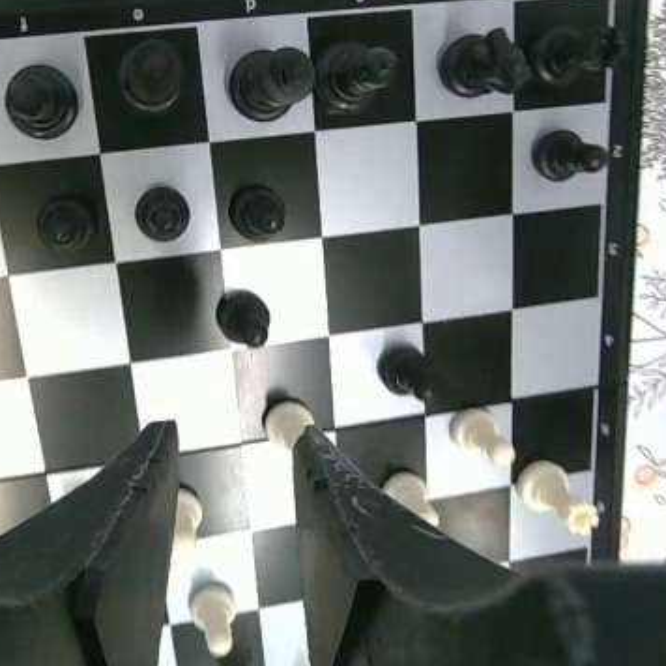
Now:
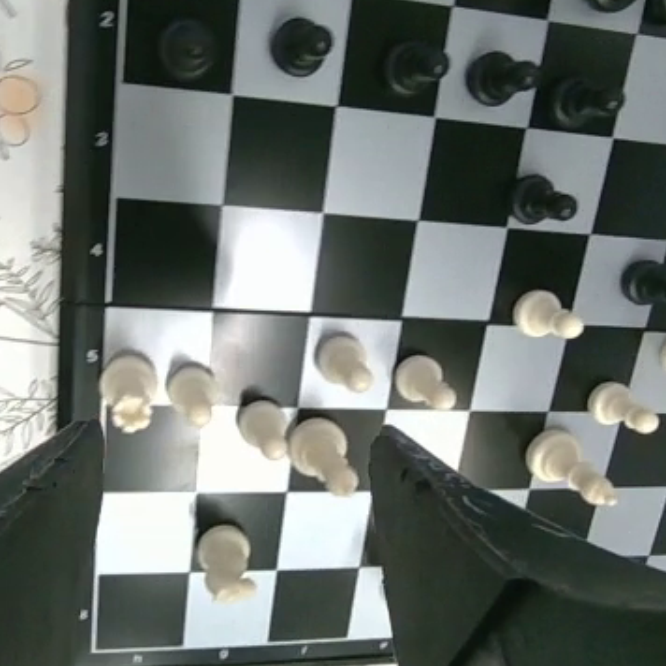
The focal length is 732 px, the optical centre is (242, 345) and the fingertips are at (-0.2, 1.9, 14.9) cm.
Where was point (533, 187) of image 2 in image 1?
[243, 304]
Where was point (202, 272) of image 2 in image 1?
out of view
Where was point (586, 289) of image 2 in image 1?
[342, 389]
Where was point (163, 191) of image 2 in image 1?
out of view
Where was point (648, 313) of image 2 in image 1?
[424, 398]
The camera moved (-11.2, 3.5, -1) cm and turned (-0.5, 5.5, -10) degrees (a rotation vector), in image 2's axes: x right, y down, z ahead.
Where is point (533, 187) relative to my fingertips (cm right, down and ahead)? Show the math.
Same point in image 1: (243, 304)
Lens distortion: small
With the camera's turn undone = (243, 304) rotated by (0.5, -5.5, 10) degrees = (181, 292)
Parallax in x = 181 − 533 = -352 px
Pixels from centre = 181 − 242 = -61 px
Depth = (focal length × move right − pixels from centre × move ahead) / parallax = (732 × (-11.2) − (-61) × (-1)) / (-352) = (-8198.4 − 61) / (-352) = -8259.4 / (-352) = 23.5 cm
Right of the camera = (x − centre x) × depth / focal length = (533 − 242) × 23.5 / 732 = 9.3 cm
Down from the camera = (y − centre y) × depth / focal length = (187 − 345) × 23.5 / 732 = -5.1 cm
From the fingertips = (right, down, depth) − fingertips = (9.3, -5.1, 23.5) − (-0.2, 1.9, 14.9) = (9.5, -7.0, 8.6) cm
If I closed now, would that point be between the fingertips? no
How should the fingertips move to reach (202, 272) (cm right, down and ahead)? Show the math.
Same point in image 1: out of view, so can't triangulate
Depth ≈ 22.4 cm
Right of the camera = (x − centre x) × depth / focal length = (202 − 242) × 22.4 / 732 = -1.2 cm
Down from the camera = (y − centre y) × depth / focal length = (272 − 345) × 22.4 / 732 = -2.2 cm
From the fingertips = (right, down, depth) − fingertips = (-1.2, -2.2, 22.4) − (-0.2, 1.9, 14.9) = (-1.0, -4.1, 7.5) cm
If I closed now, would that point be between the fingertips? no
